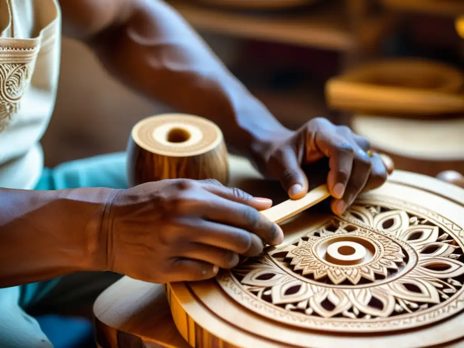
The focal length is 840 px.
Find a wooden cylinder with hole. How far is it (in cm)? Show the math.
Pixel: (176, 150)
Edge pixels: (127, 150), (226, 150)
Size in the image = 226 - 127 = 99 px
Physical size ≈ 9.0 cm
Depth = focal length * physical size / size in the image = 840 * 9.0 / 99 = 76.4 cm
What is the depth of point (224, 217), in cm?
64.5
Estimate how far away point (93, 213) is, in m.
0.659
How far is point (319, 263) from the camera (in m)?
0.680
